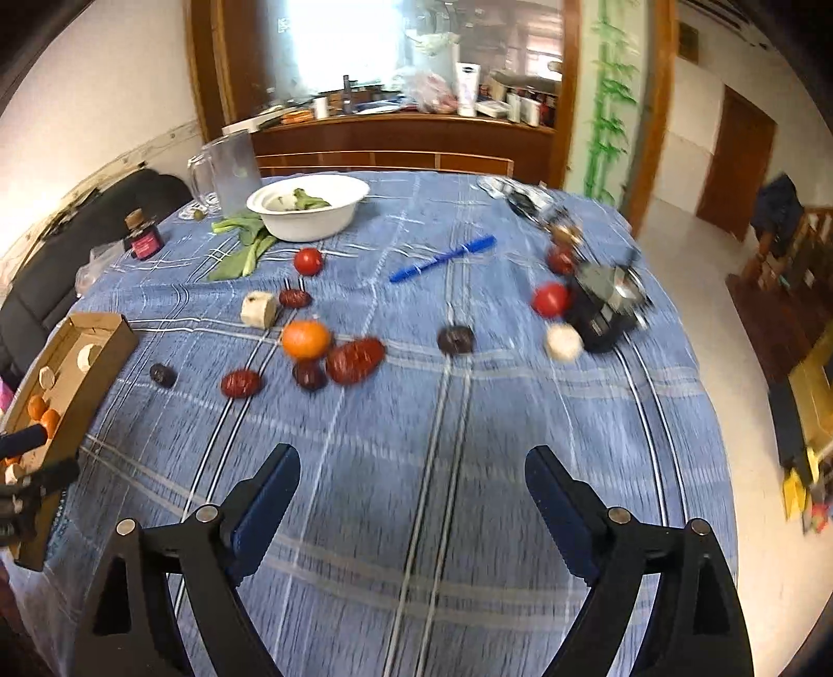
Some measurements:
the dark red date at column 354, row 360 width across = 0.027m
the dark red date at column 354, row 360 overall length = 0.044m
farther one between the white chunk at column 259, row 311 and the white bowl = the white bowl
